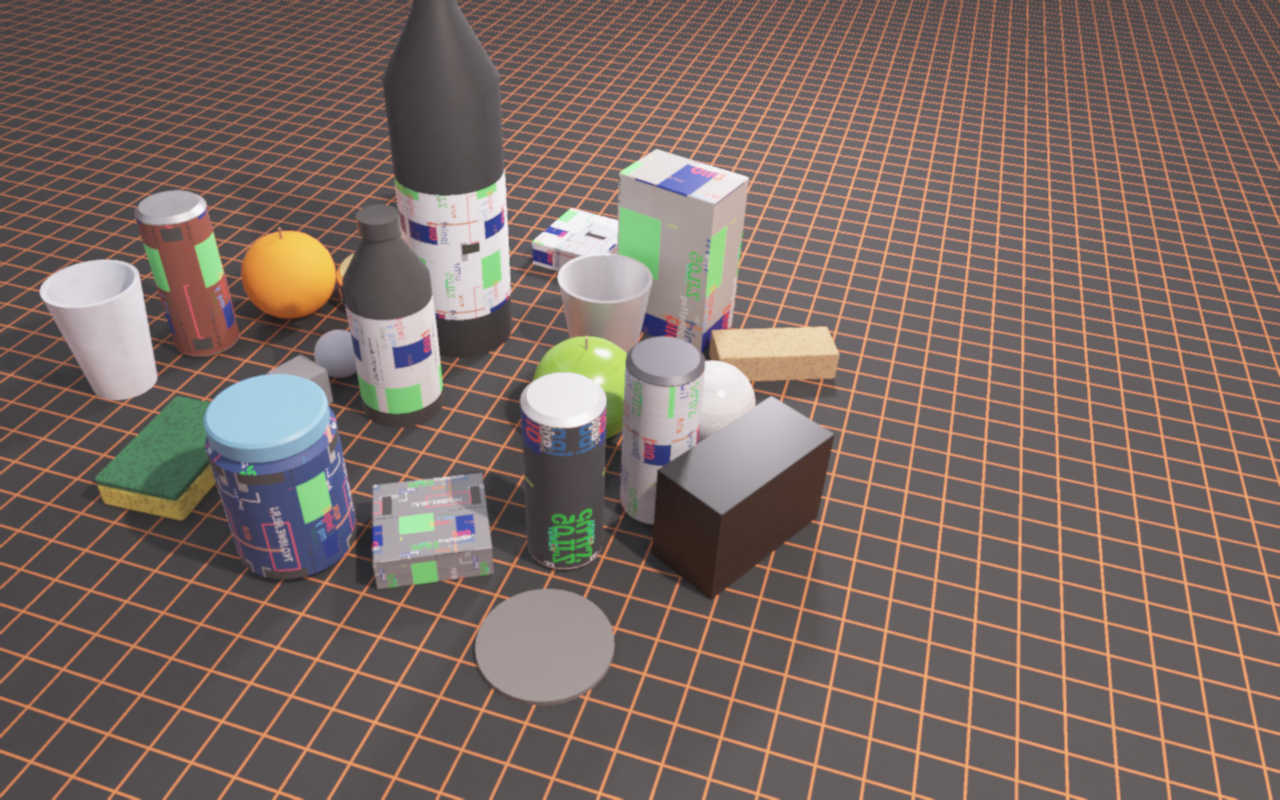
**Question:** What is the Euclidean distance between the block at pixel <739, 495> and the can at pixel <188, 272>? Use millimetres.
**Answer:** About 487 mm

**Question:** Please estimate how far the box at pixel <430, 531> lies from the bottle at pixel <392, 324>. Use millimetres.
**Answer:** About 162 mm

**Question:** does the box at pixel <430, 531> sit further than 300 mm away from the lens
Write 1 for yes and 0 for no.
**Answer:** 1

